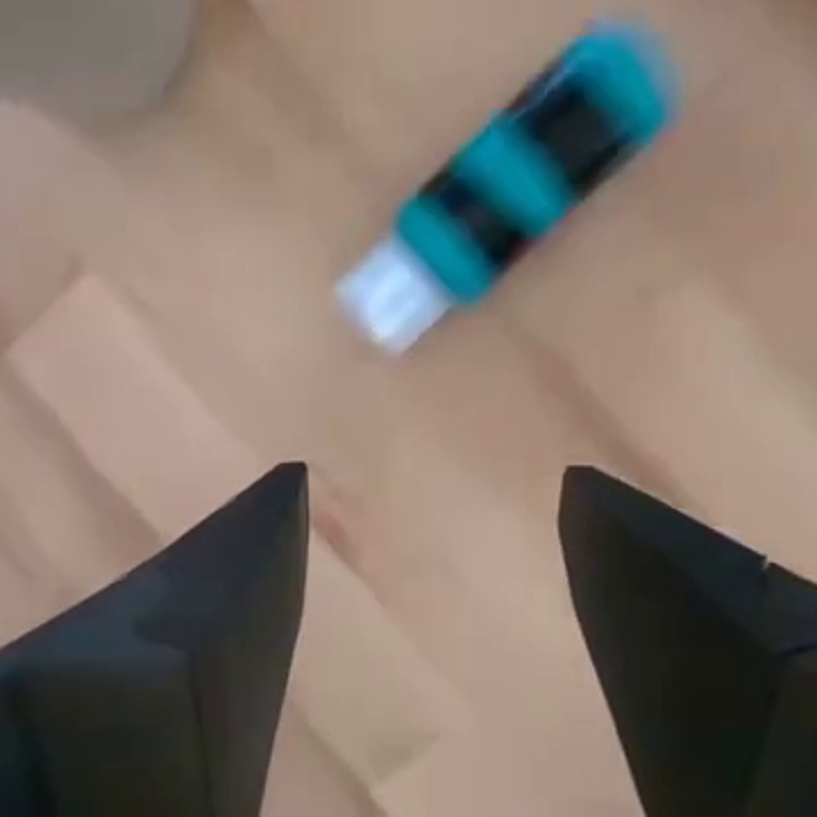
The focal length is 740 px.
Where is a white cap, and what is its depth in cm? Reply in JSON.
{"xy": [393, 296], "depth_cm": 19.8}
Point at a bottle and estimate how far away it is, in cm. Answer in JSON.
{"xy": [586, 116], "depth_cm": 18.5}
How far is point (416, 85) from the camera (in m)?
0.220
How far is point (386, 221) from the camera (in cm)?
22.4
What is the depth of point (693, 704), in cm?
7.1
